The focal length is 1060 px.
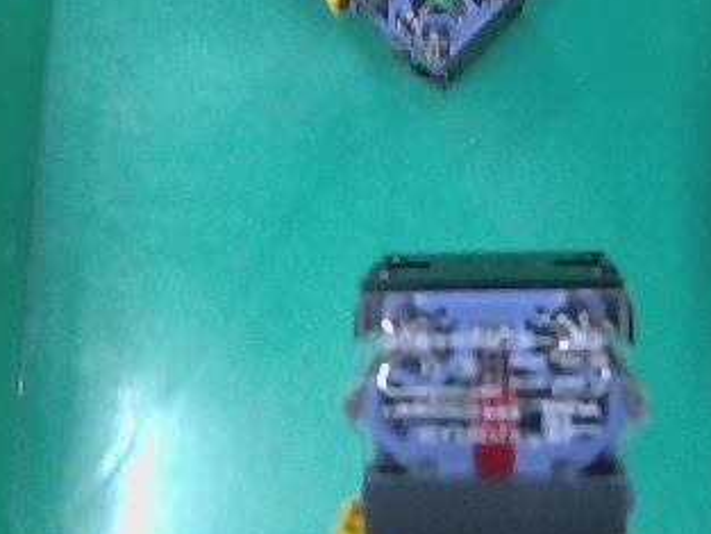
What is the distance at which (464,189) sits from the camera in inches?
11.49

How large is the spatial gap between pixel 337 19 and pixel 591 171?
8.3 centimetres

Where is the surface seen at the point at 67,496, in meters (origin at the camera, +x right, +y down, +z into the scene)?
(-0.081, 0.065, 0.306)

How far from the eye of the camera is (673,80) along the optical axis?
11.17 inches

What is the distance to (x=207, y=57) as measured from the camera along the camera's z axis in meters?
0.303

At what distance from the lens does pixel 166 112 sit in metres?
0.305

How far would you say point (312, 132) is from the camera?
29.8cm

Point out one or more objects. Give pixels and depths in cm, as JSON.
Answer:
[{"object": "green button", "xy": [494, 416], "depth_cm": 13.8}]

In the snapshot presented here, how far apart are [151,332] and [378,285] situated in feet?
0.554

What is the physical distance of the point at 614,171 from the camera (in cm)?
28.6

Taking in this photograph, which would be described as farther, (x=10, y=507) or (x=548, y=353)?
(x=10, y=507)

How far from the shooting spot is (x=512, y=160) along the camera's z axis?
11.42 inches

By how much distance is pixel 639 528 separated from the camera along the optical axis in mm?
283

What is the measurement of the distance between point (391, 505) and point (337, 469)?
0.158m

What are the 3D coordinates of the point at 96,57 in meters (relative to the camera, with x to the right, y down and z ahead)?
(-0.075, -0.060, 0.308)

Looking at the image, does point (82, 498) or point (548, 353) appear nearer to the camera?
point (548, 353)

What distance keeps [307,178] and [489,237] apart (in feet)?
0.176
